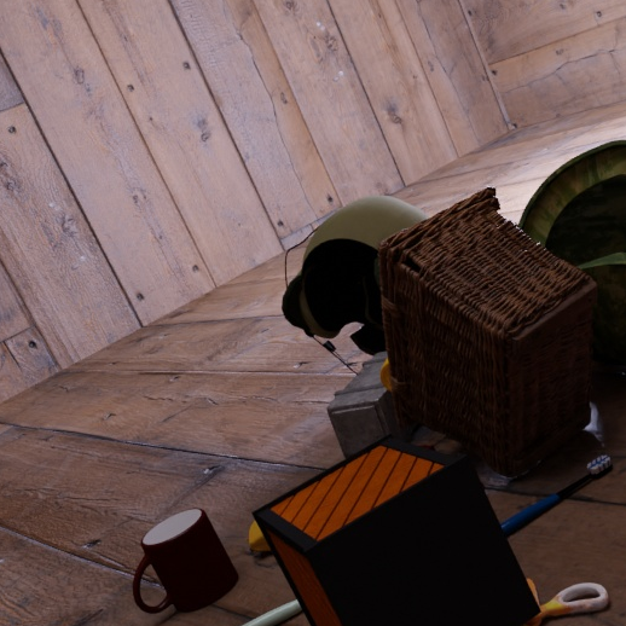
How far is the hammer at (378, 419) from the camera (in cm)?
136.5
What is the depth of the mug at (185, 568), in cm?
116.6
